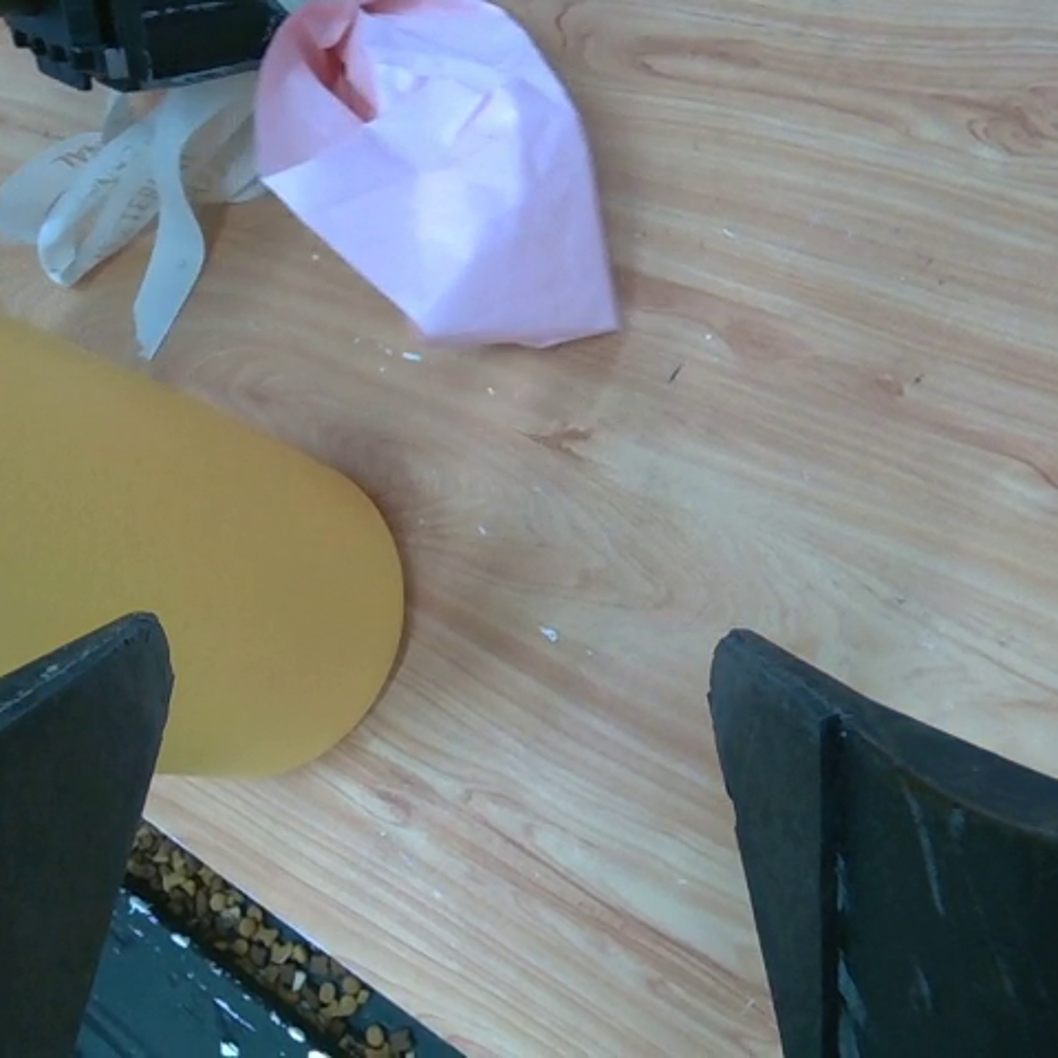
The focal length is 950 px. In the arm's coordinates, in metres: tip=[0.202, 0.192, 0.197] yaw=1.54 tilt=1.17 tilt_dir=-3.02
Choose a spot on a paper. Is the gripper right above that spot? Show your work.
Paper: pixel (422, 142)
Going straight down, the gripper lands at: (641, 713)
Error right in the picture ≈ -0.053 m
Error up in the picture ≈ 0.185 m
Picture right, in the arm's axes = (cos(yaw), sin(yaw)) = (cos(1.54), sin(1.54)) = (0.031, 1.000)
Picture up, in the arm's axes = (-sin(yaw), cos(yaw)) = (-1.000, 0.031)
Move = error right · picture right + error up · picture up = -0.053 · (0.031, 1.000) + 0.185 · (-1.000, 0.031) = (-0.187, -0.047) m
Goal = tip + move = (0.202, 0.192) + (-0.187, -0.047) = (0.015, 0.145) m
Length of the move = √((-0.187)² + (-0.047)²) = 0.193 m
Lined up (within 0.02 m)? 0.193 ≥ 0.02, so no
